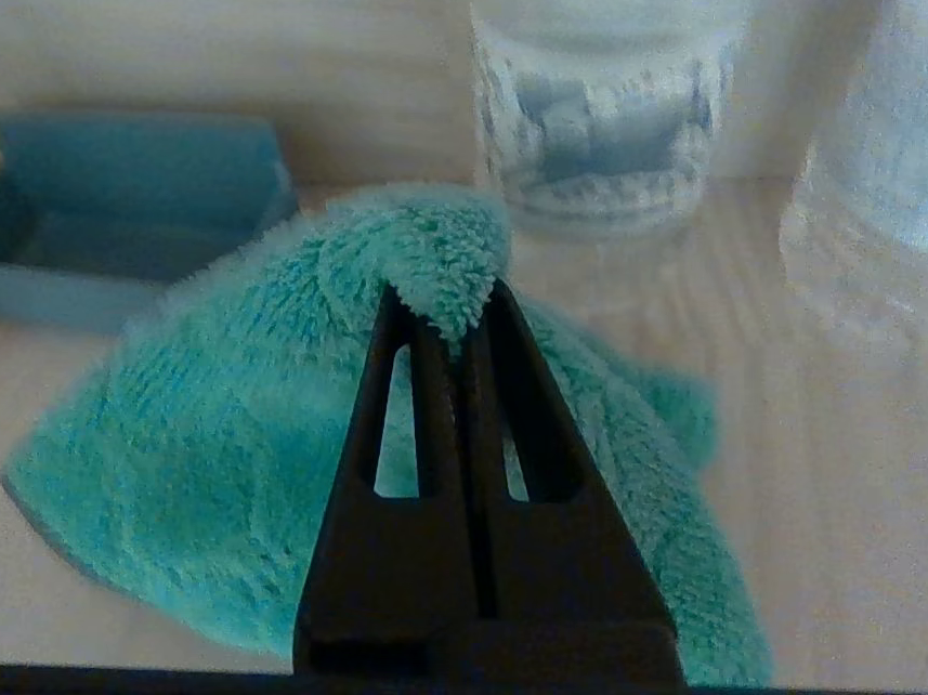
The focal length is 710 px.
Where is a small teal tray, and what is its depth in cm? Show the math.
Position in the image: (127, 195)
Edges: (111, 333), (117, 112)
Apparent size = sqrt((117 - 111)**2 + (333 - 112)**2) = 221 px
True size ~ 7.0 cm
Depth = focal length * true size / apparent size = 710 * 7.0 / 221 = 22.5 cm
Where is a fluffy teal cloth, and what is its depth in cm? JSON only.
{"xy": [170, 471], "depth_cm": 15.3}
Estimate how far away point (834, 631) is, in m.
0.152
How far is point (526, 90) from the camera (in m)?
0.146
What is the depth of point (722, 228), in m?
0.216
